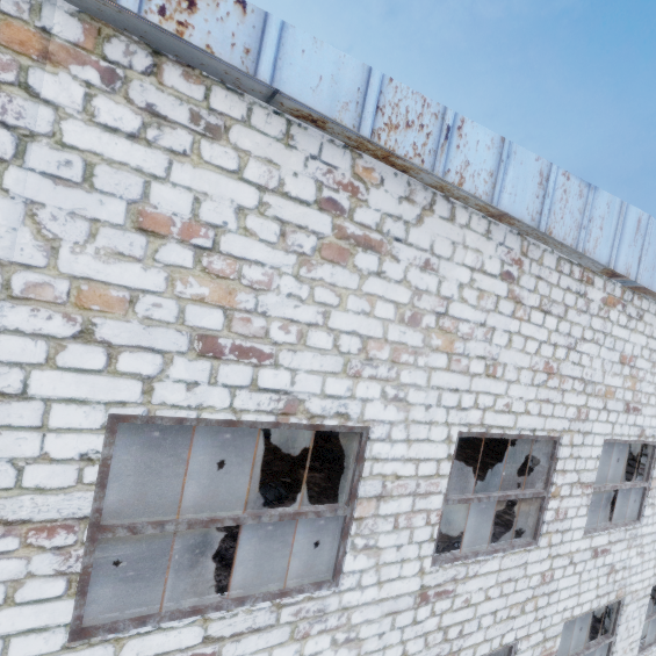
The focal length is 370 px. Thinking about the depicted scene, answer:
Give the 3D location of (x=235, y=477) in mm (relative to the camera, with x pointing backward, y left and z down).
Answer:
(-9667, 2456, 3975)

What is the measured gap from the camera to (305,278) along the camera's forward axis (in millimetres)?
4028

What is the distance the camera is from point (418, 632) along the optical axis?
5407 mm

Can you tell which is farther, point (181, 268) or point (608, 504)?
point (608, 504)

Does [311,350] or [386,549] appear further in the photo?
[386,549]

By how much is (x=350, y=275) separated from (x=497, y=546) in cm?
560

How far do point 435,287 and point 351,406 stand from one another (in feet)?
6.40

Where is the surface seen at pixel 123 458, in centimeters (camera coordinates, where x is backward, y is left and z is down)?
(-963, 537, 343)

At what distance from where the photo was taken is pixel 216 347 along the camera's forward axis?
362 cm

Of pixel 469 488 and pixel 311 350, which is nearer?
pixel 311 350

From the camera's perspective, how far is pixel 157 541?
6.50m

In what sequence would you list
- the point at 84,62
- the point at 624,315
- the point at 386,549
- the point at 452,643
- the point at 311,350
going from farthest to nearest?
the point at 624,315
the point at 452,643
the point at 386,549
the point at 311,350
the point at 84,62

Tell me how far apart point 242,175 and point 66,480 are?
3.12 metres

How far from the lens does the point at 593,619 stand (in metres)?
13.4

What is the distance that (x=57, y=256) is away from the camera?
297cm

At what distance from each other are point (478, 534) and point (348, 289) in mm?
8242

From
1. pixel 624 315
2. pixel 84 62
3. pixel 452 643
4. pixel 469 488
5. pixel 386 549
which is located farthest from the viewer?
pixel 469 488

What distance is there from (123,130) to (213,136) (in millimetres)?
726

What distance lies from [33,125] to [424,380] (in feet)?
15.3

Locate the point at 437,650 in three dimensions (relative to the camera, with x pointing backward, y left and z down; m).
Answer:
(-5.66, -1.73, 5.11)

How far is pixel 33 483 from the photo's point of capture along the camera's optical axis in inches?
118

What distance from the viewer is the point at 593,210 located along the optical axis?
6.09 metres

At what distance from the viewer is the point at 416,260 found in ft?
15.6
